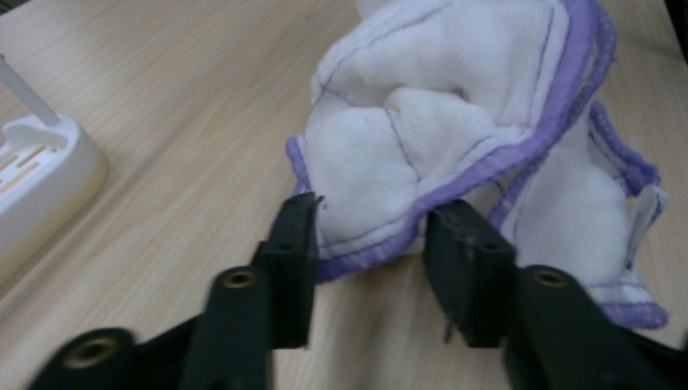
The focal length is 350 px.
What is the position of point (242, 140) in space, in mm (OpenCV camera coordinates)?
(-58, -31, 201)

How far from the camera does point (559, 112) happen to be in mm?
81

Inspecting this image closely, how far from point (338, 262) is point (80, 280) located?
12.8 cm

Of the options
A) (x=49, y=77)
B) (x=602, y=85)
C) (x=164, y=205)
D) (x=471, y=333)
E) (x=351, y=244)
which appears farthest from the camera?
(x=49, y=77)

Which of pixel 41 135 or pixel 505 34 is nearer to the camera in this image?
pixel 505 34

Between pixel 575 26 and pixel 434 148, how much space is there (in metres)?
0.04

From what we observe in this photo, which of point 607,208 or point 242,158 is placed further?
point 242,158

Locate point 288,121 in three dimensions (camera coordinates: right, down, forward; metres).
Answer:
(-0.033, -0.044, 0.208)

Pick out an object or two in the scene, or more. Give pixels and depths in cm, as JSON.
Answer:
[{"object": "white rack", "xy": [39, 173], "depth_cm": 16.2}, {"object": "white cloth", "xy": [455, 137], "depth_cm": 8.9}]

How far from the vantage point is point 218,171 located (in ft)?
0.61

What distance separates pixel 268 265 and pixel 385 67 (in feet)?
0.21

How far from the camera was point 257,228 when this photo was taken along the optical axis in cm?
16.1

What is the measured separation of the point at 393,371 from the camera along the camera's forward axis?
11.8cm

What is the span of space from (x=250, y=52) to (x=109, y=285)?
0.19 m

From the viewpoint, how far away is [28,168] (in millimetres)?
186

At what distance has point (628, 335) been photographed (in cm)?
6.3

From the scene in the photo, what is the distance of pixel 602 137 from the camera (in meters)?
0.15

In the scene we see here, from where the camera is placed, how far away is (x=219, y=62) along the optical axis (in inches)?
10.16
